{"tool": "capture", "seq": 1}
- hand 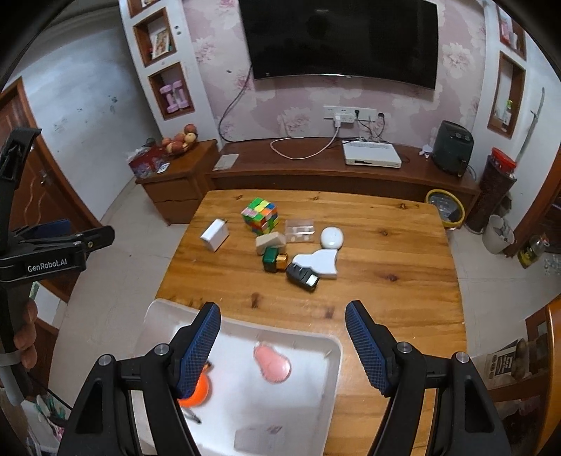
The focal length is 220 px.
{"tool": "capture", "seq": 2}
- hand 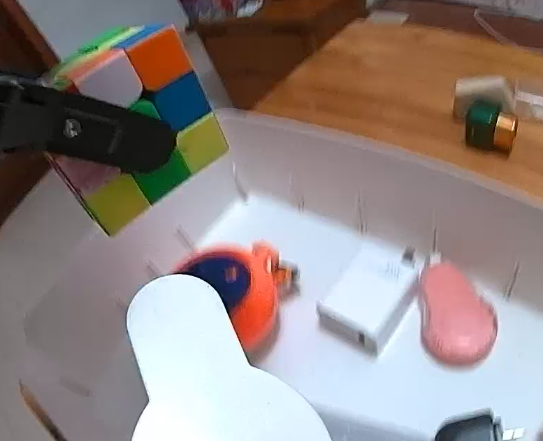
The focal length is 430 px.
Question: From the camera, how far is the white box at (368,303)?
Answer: Around 9.9 inches.

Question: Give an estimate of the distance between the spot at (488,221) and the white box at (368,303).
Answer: Around 3.5 inches.

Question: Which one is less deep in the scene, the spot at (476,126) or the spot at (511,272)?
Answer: The spot at (511,272).

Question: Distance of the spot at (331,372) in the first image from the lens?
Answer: Around 10.8 inches.

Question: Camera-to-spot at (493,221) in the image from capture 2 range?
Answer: Around 9.0 inches.

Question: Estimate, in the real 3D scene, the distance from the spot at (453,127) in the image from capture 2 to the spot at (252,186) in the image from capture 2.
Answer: Around 7.8 inches.

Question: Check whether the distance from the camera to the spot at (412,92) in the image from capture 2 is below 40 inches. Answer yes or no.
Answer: Yes.

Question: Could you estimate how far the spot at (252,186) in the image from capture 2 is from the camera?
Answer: Around 14.7 inches.

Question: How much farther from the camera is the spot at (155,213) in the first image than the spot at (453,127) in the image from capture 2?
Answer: 49.7 inches.

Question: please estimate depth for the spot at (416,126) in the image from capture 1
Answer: Around 41.3 inches.

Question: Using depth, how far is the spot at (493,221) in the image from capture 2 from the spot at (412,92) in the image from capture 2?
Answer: Around 9.9 inches.

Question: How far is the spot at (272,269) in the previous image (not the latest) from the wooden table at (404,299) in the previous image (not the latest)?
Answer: Around 10.1 inches.

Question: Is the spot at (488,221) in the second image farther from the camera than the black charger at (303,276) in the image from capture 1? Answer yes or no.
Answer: No.

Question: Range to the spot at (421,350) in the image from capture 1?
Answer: Around 11.4 inches.

